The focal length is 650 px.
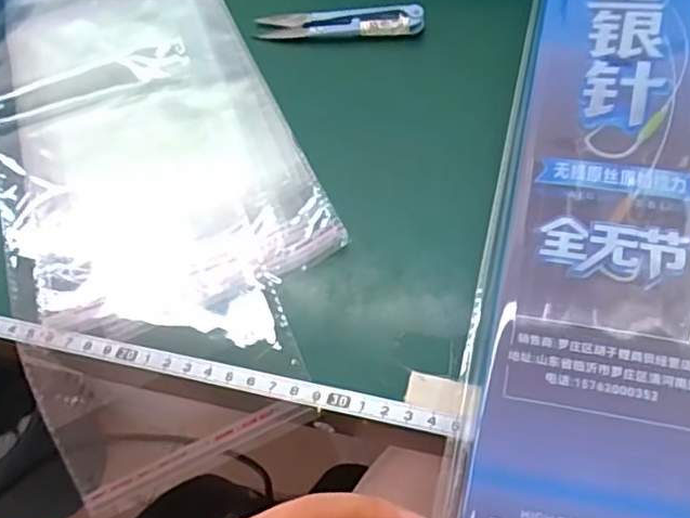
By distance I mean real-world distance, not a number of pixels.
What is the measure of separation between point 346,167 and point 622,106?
0.141 meters

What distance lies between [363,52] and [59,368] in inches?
9.68

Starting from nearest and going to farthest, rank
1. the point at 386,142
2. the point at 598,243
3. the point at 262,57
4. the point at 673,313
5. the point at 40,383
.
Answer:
1. the point at 673,313
2. the point at 598,243
3. the point at 40,383
4. the point at 386,142
5. the point at 262,57

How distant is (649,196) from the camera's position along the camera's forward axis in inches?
11.15

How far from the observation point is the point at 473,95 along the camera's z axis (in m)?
0.379

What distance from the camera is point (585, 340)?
0.249 m

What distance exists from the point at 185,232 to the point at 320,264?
0.072 meters

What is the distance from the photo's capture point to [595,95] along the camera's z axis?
0.323 meters

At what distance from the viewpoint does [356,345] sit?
0.939 ft

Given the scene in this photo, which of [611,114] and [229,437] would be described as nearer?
[229,437]

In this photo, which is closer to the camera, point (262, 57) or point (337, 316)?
point (337, 316)

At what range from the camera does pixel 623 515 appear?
213 millimetres

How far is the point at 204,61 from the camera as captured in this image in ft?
1.329

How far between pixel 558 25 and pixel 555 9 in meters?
0.015

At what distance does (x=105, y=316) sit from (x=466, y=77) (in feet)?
0.787

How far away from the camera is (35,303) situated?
0.320m

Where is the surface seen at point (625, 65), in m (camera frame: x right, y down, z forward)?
(0.145, -0.100, 0.332)

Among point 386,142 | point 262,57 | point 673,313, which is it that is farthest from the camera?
point 262,57

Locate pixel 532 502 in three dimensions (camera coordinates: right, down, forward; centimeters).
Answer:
(6.5, 8.4, 21.9)

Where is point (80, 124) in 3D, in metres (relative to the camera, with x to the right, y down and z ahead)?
(-0.151, -0.077, 0.391)

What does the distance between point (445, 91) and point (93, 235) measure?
20.9cm

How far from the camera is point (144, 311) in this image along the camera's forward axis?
309 mm

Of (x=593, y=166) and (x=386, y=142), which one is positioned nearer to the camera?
(x=593, y=166)
